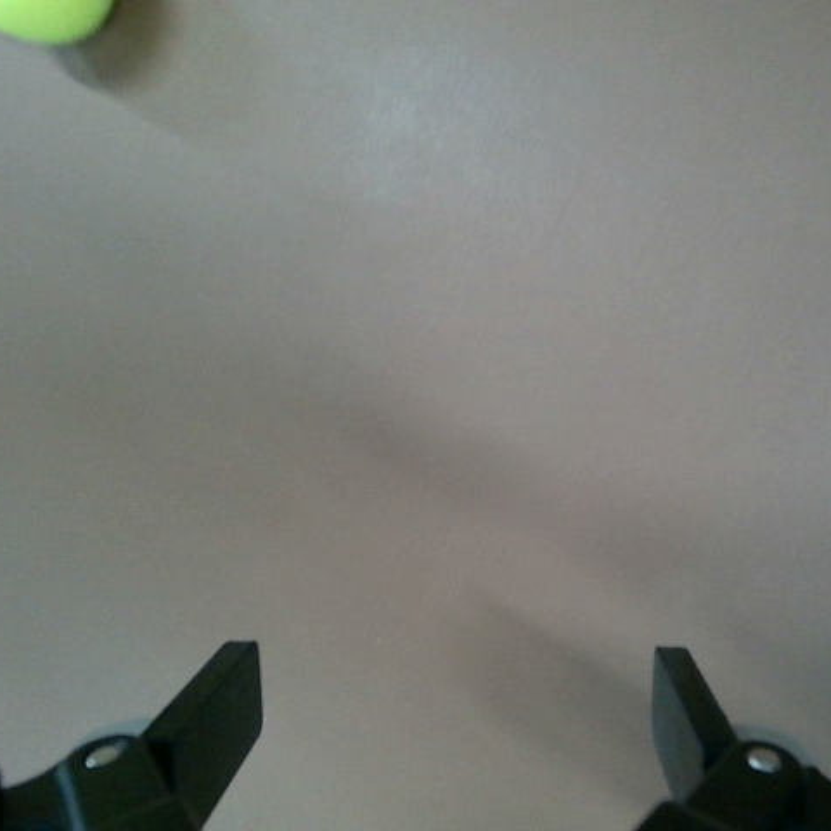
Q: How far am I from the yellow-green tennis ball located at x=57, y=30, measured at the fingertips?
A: roughly 298 mm
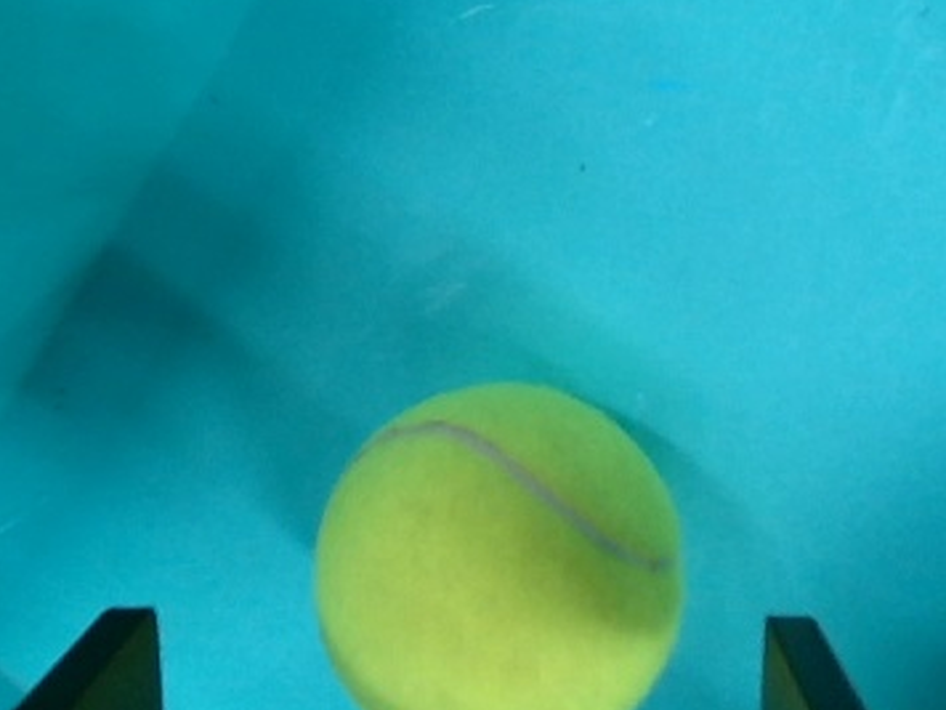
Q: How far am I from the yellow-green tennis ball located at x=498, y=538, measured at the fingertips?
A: roughly 22 mm
